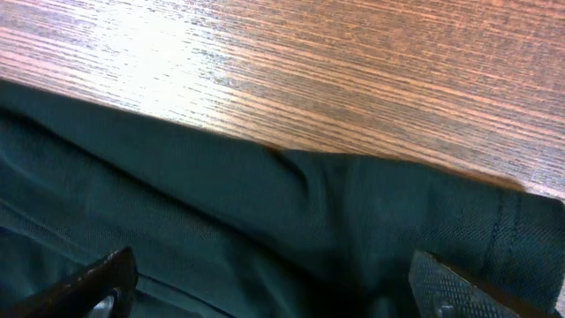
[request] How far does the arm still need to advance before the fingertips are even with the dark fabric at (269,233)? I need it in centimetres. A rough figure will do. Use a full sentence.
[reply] Counting only the direction the gripper points, the dark fabric at (269,233) is ahead of the jaw tips by 4 centimetres.
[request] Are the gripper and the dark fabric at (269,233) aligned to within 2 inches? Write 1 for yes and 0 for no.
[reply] 1
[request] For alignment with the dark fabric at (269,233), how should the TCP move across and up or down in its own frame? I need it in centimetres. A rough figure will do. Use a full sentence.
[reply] To center the dark fabric at (269,233) on the tool axis, the gripper moves 1 centimetre left and 2 centimetres down.
